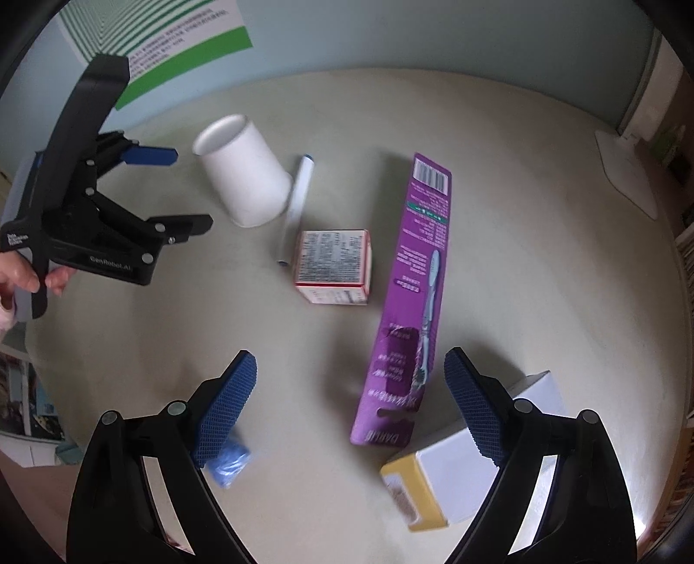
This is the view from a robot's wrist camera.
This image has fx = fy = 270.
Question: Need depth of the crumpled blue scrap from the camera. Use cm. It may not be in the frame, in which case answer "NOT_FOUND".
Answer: The camera is 13.8 cm from the crumpled blue scrap.

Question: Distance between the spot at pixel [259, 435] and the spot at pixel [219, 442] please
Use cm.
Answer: Straight line: 11.1 cm.

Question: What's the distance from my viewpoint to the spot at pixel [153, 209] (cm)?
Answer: 27.4 cm from the camera.

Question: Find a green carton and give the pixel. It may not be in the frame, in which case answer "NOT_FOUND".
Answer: NOT_FOUND

